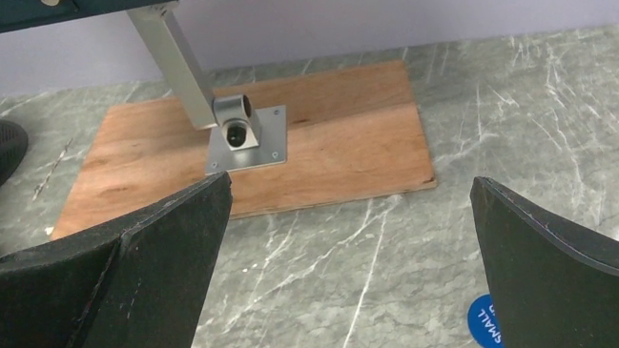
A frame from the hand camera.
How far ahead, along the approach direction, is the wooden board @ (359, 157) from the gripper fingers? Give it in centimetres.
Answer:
21.3 centimetres
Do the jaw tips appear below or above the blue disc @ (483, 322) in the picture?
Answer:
above
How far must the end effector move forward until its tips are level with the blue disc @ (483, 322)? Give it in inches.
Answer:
0.9 inches
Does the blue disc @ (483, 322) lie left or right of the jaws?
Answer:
right
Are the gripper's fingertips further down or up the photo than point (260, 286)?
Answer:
up
